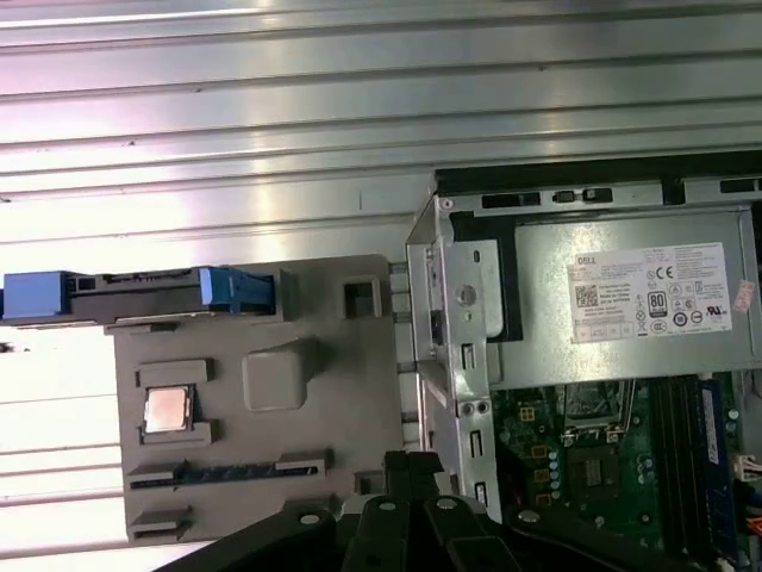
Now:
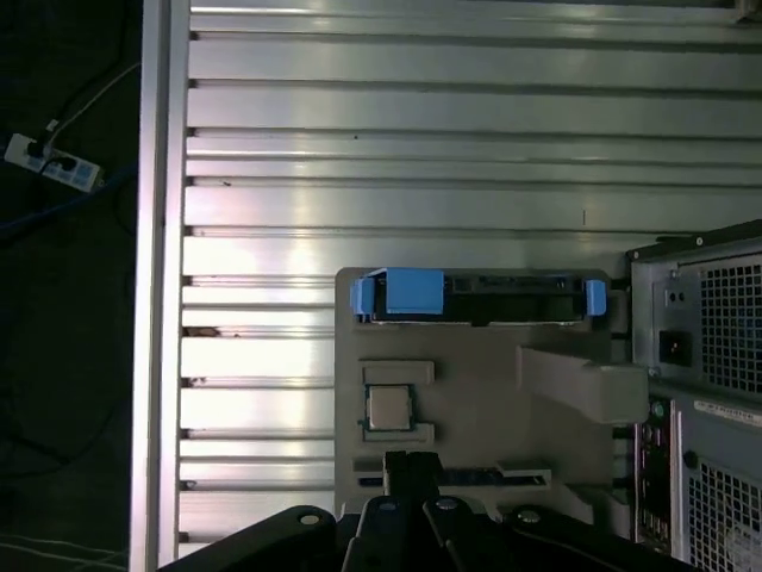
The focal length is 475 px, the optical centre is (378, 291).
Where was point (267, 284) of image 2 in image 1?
hidden
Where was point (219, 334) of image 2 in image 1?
[10, 349]
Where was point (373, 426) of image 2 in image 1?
[151, 429]
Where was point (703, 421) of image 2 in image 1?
[430, 399]
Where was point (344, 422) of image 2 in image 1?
[126, 428]
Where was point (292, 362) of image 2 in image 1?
[78, 372]
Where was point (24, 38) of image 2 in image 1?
out of view
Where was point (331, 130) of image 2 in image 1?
[103, 139]
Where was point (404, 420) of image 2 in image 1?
[181, 420]
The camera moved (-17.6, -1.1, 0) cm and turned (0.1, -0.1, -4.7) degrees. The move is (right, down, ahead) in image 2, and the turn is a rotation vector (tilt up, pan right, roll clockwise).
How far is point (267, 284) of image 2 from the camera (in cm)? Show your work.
Same point in image 1: hidden, so can't triangulate
Depth by eye ~ 37.6 cm
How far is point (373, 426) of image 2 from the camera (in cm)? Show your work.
Same point in image 1: (151, 429)
Lens distortion: small
Without the rotation = (151, 429) rotated by (-0.1, 0.1, 4.7) degrees = (141, 411)
Parallax in x = 141 - 373 = -232 px
Pixels from centre = 141 - 378 = -237 px
Depth = (focal length * move right - pixels from centre * move ahead) / parallax = (475 * (-17.6) - (-237) * 0) / (-232) = (-8360 - 0) / (-232) = -8360 / (-232) = 36.0 cm
